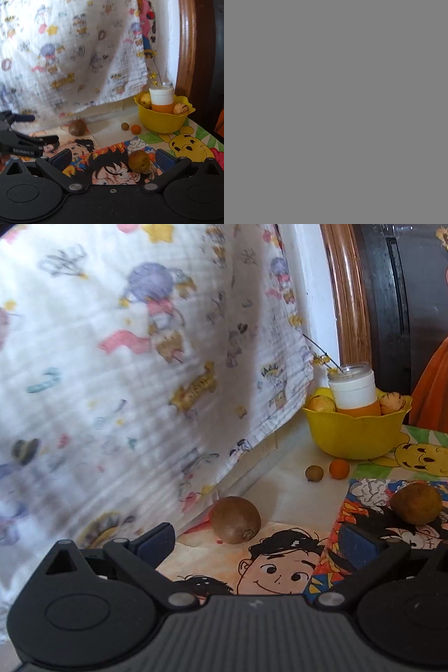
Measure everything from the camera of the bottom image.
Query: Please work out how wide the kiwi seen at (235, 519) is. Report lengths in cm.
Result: Approximately 5.8 cm
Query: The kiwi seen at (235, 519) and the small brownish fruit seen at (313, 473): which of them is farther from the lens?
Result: The small brownish fruit
